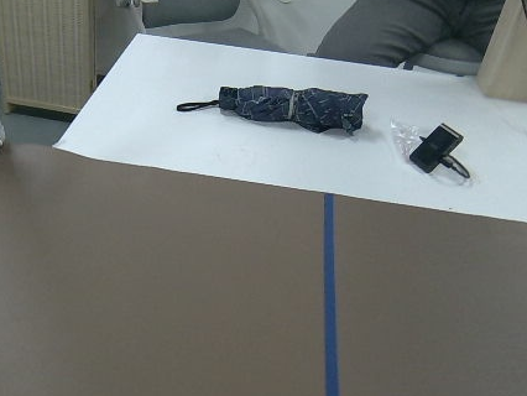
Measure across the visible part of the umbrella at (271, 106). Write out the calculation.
Actual size ≈ 5.7 cm
Opposite edges: (269, 121), (274, 86)
Size in pixels = sqrt((274 - 269)^2 + (121 - 86)^2) = 35 px
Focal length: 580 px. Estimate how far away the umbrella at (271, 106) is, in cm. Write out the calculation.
Distance from the camera = focal length * actual size / size in pixels = 580 * 5.7 / 35 = 94.5 cm
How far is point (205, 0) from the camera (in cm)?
208.5
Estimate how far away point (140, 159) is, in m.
0.853
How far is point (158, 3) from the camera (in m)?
2.010
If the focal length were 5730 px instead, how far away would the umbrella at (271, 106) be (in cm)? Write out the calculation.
Distance from the camera = focal length * actual size / size in pixels = 5730 * 5.7 / 35 = 933.2 cm
